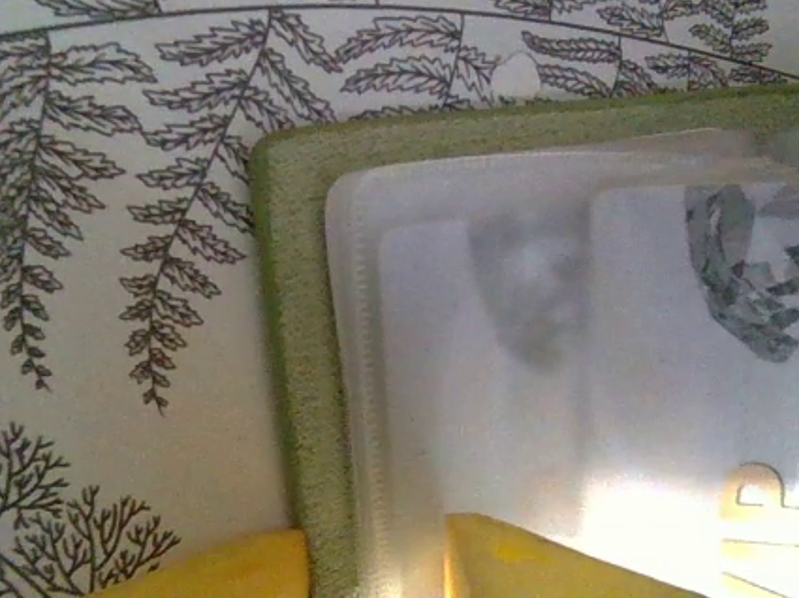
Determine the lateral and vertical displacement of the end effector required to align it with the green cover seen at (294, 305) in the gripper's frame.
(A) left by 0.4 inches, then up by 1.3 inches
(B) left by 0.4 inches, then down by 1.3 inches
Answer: (A) left by 0.4 inches, then up by 1.3 inches
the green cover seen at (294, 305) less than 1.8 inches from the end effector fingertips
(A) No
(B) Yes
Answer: (B) Yes
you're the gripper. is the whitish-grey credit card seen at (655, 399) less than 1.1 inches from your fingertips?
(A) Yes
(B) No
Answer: (B) No
